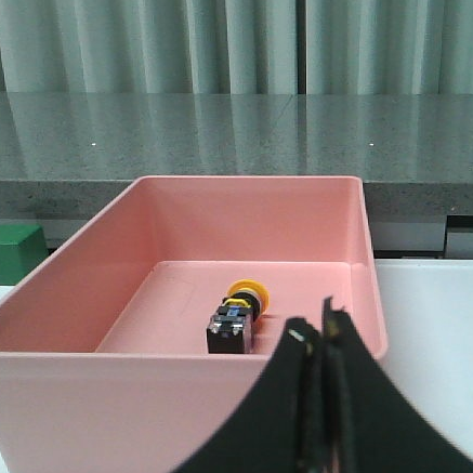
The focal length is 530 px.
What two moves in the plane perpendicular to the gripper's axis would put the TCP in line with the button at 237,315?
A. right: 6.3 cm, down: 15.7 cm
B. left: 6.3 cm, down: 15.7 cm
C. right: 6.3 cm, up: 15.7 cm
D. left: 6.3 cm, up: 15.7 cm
B
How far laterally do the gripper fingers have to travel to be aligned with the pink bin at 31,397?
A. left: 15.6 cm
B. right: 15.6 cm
A
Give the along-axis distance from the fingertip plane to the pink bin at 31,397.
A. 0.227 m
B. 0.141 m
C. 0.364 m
B
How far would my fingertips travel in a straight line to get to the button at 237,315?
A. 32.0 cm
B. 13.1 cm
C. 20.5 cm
A
